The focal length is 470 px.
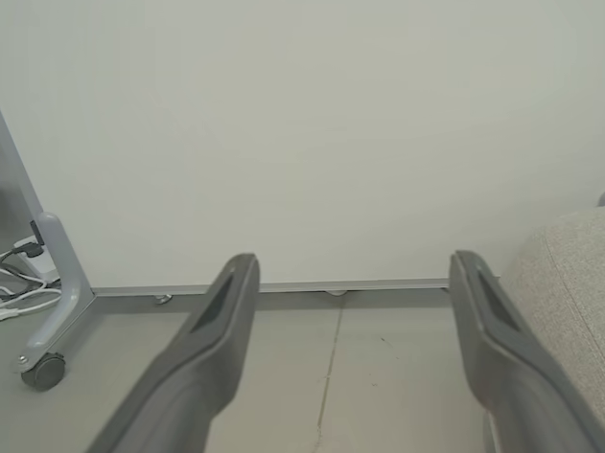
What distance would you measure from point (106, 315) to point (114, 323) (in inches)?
1.50

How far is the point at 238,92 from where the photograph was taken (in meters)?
0.691

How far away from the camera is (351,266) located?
0.832 m

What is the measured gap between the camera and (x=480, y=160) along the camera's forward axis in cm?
69.4

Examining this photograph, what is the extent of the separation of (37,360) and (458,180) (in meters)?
0.725

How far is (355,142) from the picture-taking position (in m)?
0.707

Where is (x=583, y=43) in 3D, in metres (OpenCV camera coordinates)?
(0.377, -0.245, 0.586)

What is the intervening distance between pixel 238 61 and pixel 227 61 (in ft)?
0.050

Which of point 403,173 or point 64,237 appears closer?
point 403,173

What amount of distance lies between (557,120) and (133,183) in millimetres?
667

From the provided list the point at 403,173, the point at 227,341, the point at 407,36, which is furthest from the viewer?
the point at 403,173

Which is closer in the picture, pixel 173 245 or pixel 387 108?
pixel 387 108

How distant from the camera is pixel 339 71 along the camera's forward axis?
25.70 inches

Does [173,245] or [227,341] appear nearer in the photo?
[227,341]

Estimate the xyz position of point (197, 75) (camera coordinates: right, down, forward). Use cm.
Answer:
(-15.1, -21.9, 68.4)

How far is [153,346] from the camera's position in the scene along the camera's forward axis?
0.884 m

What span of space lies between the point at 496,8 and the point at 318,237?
17.44 inches

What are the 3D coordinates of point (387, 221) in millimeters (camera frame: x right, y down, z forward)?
(140, -7, 775)

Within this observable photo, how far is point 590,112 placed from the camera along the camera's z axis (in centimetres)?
63.2

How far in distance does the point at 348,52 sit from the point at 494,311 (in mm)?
605

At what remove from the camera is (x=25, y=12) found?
2.193 feet

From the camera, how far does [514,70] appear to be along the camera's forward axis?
619mm

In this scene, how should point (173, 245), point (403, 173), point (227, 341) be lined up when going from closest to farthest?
point (227, 341), point (403, 173), point (173, 245)
